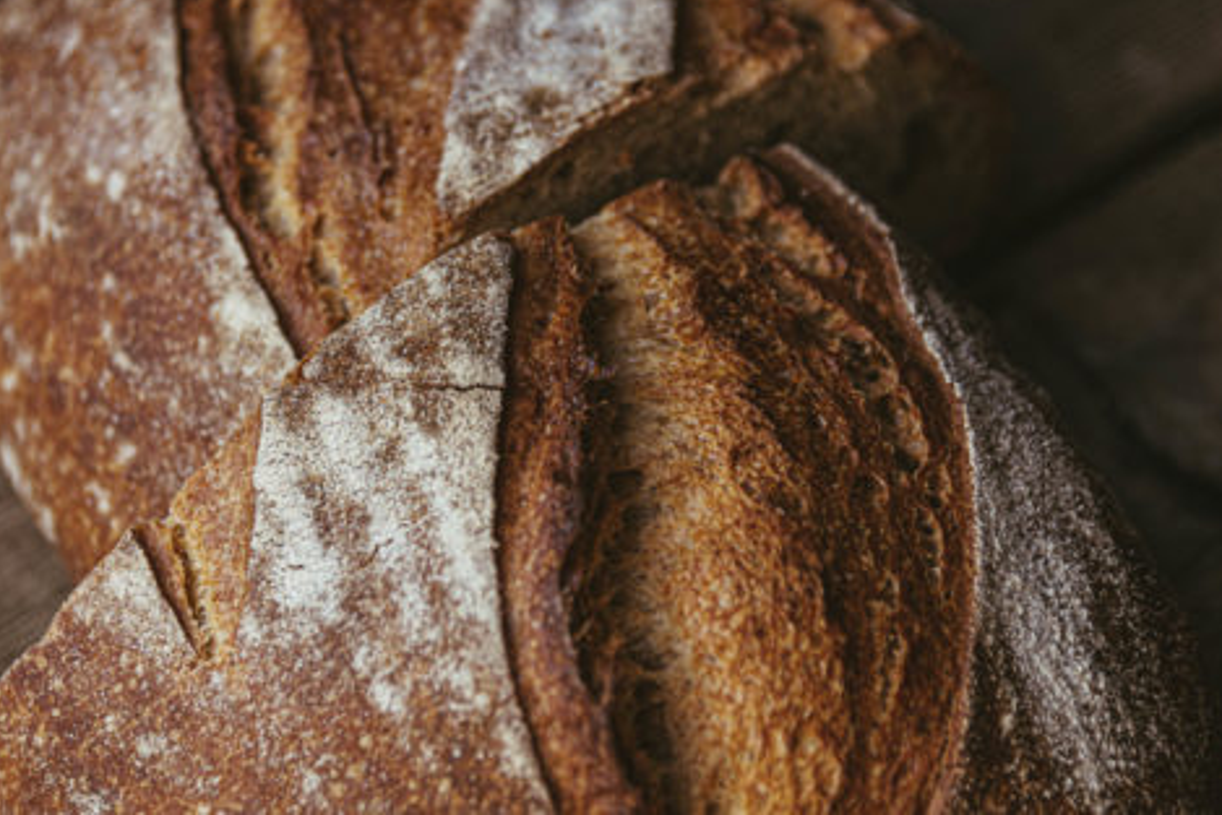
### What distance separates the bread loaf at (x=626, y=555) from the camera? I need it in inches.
Roughly 12.6 inches.

